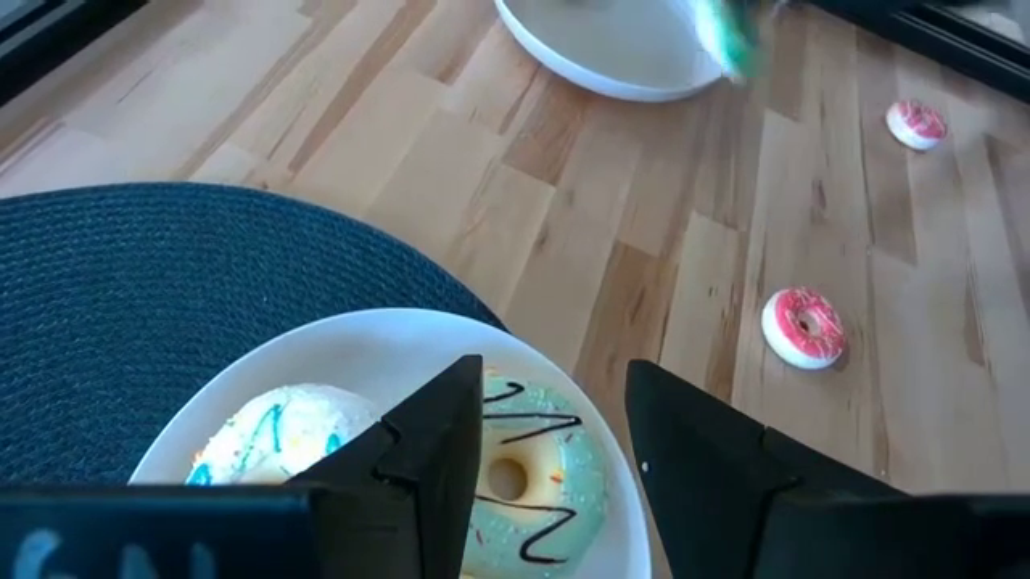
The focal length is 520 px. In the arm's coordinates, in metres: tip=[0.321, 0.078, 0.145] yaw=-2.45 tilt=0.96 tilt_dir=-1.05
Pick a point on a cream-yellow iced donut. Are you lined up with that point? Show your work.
Cream-yellow iced donut: at (528, 476)
Going straight down, the gripper lands at: (468, 518)
Error right in the image: about 0.021 m
Error up in the image: about 0.013 m
Image right, in the arm's axes = (cos(yaw), sin(yaw)) = (cos(-2.45), sin(-2.45)) = (-0.770, -0.638)
Image up, in the arm's axes = (-sin(yaw), cos(yaw)) = (0.638, -0.770)
Move = error right * image right + error up * image up = 0.021 * (-0.770, -0.638) + 0.013 * (0.638, -0.770) = (-0.008, -0.023) m
New position = tip + move = (0.321, 0.078) + (-0.008, -0.023) = (0.313, 0.055) m
Length of the move = sqrt((-0.008)^2 + (-0.023)^2) = 0.024 m
Lined up (within 0.02 m)? 0.024 >= 0.02, so no
